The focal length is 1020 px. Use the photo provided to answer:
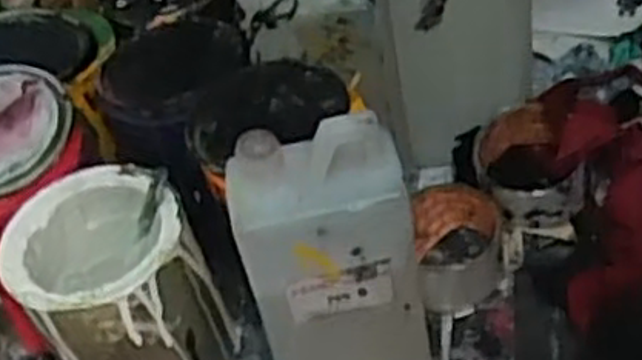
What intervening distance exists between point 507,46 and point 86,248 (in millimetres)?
327

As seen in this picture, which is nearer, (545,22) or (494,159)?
(494,159)

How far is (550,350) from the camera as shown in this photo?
65.7cm

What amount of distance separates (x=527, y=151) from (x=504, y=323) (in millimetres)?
144

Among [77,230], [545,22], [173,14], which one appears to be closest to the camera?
[77,230]

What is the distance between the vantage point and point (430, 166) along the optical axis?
0.792m

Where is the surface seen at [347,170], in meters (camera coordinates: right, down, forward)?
(0.014, -0.005, 0.531)

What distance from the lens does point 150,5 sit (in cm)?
75.7

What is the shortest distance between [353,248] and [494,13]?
24.8 cm

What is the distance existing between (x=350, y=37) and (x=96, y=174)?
18.2cm

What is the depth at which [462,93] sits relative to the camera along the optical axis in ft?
2.483

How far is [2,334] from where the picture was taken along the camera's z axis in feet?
2.434

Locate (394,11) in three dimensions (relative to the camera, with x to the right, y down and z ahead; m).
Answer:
(0.051, -0.116, 0.697)

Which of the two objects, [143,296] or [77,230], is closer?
[143,296]

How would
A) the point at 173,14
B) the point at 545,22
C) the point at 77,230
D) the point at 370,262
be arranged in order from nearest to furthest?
the point at 370,262 → the point at 77,230 → the point at 173,14 → the point at 545,22

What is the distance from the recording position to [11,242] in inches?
24.18

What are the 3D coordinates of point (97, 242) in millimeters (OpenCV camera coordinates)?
(-148, 42, 690)

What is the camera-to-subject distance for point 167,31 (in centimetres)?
73.7

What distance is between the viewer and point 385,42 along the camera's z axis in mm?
666

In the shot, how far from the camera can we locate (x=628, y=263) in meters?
0.674

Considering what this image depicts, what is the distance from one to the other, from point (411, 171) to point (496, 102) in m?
0.086

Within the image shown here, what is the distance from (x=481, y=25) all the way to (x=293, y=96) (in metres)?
0.156
